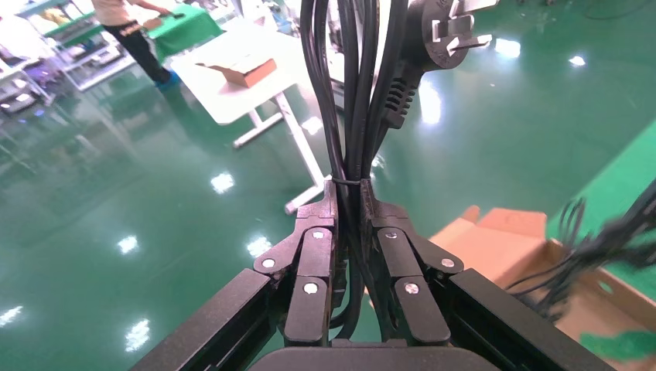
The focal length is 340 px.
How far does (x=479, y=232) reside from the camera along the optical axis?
1.813ft

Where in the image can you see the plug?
[449,34]

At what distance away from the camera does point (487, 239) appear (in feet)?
1.754

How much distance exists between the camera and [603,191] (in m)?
0.556

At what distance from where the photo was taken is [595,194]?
557mm

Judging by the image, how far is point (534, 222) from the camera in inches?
20.68
